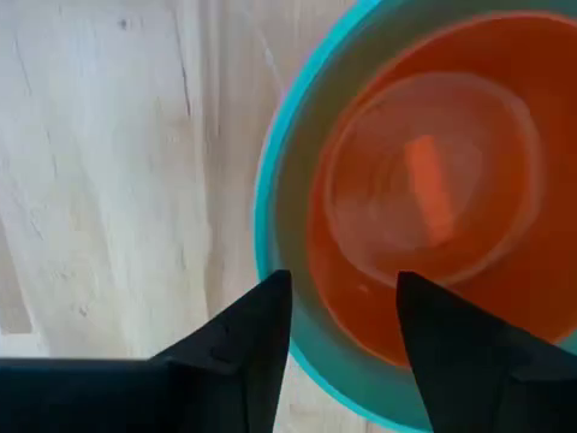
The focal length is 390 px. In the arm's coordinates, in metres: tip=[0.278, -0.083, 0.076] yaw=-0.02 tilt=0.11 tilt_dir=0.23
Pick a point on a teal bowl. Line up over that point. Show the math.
Teal bowl: at (275, 181)
Where the gripper would land: (315, 229)
Offset right in the image ≈ -0.017 m
Offset up in the image ≈ 0.029 m
Image right, in the arm's axes = (cos(yaw), sin(yaw)) = (cos(-0.02), sin(-0.02)) = (1.000, -0.020)
Image up, in the arm's axes = (-sin(yaw), cos(yaw)) = (0.020, 1.000)
Move = offset right × image right + offset up × image up = -0.017 × (1.000, -0.020) + 0.029 × (0.020, 1.000) = (-0.016, 0.029) m
Goal = tip + move = (0.278, -0.083) + (-0.016, 0.029) = (0.262, -0.054) m
Length of the move = √((-0.016)² + 0.029²) = 0.033 m
Lined up before the move (within 0.02 m)? 0.033 ≥ 0.02, so no
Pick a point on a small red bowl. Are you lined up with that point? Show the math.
Small red bowl: at (480, 181)
Where the gripper would land: (315, 229)
Offset right in the image ≈ 0.074 m
Offset up in the image ≈ 0.015 m
Image right, in the arm's axes = (cos(yaw), sin(yaw)) = (cos(-0.02), sin(-0.02)) = (1.000, -0.020)
Image up, in the arm's axes = (-sin(yaw), cos(yaw)) = (0.020, 1.000)
Move = offset right × image right + offset up × image up = 0.074 × (1.000, -0.020) + 0.015 × (0.020, 1.000) = (0.074, 0.014) m
Goal = tip + move = (0.278, -0.083) + (0.074, 0.014) = (0.352, -0.069) m
Length of the move = √(0.074² + 0.014²) = 0.075 m
Lined up (within 0.02 m)? 0.075 ≥ 0.02, so no
